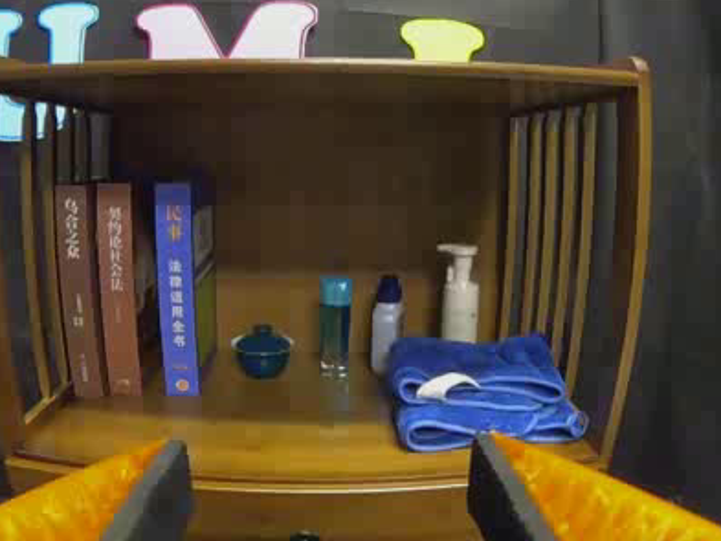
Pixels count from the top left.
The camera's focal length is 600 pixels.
Along the viewing axis, the pump dispenser at [459, 296] lies beyond the folded blue towel at [481, 393] by 17.2 cm.
The countertop at [228, 433] is at a depth of 55.0 cm.
Relative to the camera, the spot at pixel [692, 312] sits at a depth of 98.3 cm.
The distance separating the folded blue towel at [481, 393] and the countertop at [228, 433] is roughly 24.0 cm.
